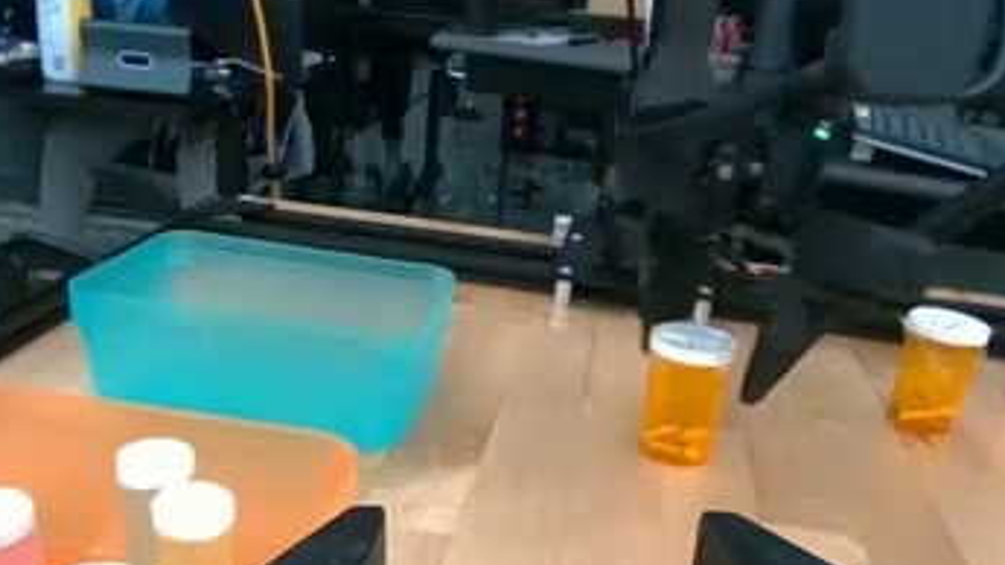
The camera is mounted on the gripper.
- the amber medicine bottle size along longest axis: 7.7 cm
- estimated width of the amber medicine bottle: 4.0 cm
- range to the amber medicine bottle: 48.4 cm
